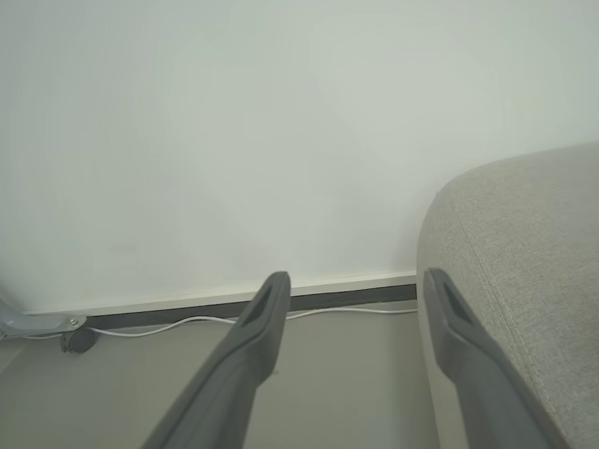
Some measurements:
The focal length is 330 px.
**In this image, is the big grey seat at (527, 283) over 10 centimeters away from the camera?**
Yes.

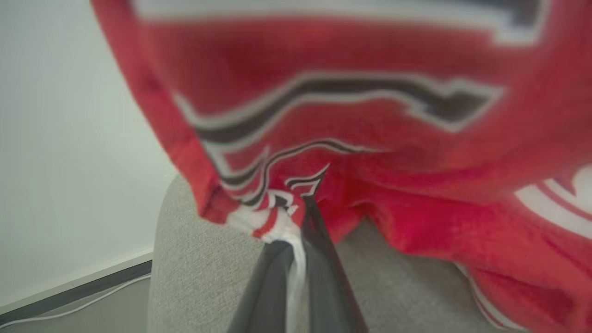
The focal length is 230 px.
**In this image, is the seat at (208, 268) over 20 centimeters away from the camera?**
No.

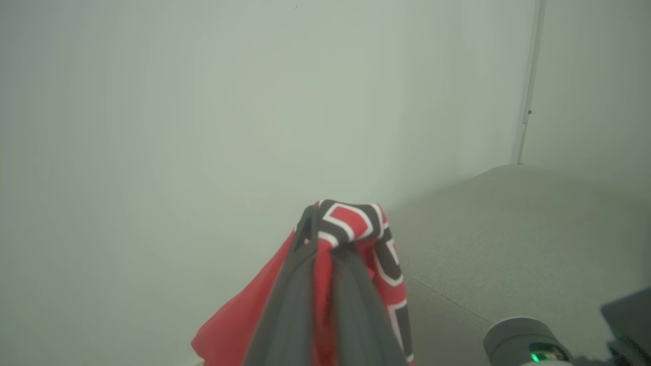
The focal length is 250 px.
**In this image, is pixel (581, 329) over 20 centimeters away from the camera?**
Yes.

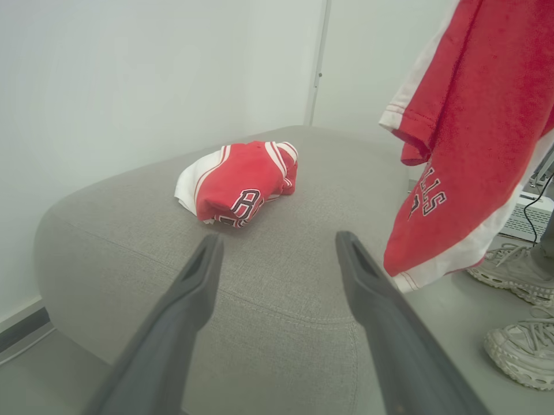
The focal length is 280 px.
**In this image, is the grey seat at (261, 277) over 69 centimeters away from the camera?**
No.

